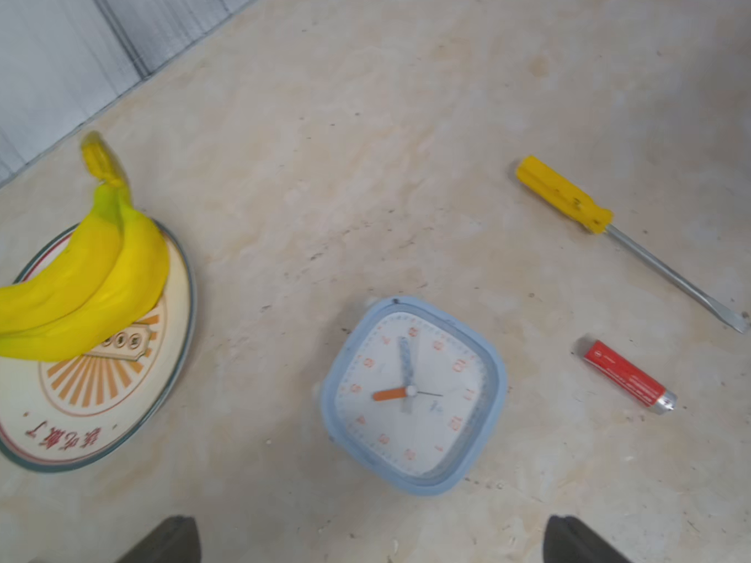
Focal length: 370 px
Confirm or deny: the alarm is wider than 20 cm.
A: No
B: Yes
A
